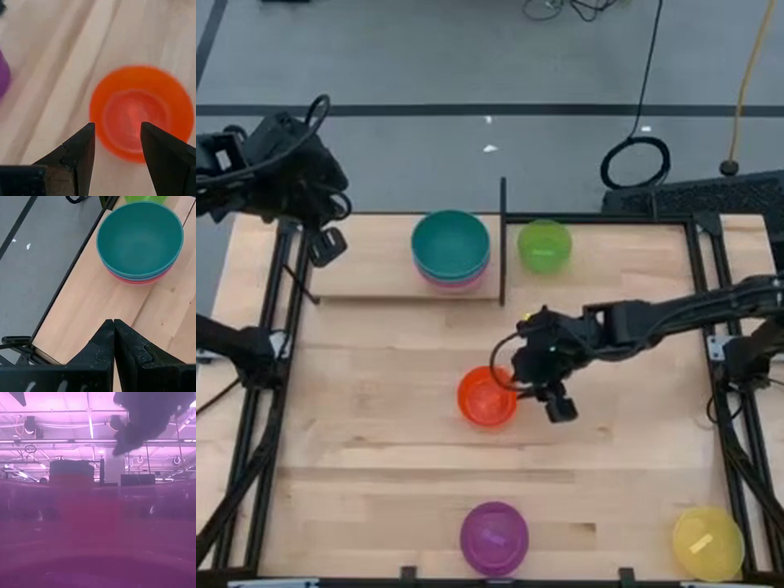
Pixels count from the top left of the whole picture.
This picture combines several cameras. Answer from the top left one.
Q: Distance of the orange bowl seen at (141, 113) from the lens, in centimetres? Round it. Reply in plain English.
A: From the lens, the orange bowl seen at (141, 113) is about 24 centimetres away.
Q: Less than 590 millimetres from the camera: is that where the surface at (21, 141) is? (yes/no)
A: yes
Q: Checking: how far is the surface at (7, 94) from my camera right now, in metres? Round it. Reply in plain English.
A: The camera is separated from the surface at (7, 94) by 0.27 metres.
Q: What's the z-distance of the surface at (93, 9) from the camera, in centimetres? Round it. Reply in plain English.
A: Looking through the camera, the surface at (93, 9) is about 33 centimetres away.
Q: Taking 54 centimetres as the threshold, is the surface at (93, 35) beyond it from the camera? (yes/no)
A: no
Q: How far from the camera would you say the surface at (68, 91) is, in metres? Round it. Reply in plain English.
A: From the viewpoint of this photo, the surface at (68, 91) is 0.27 metres away.
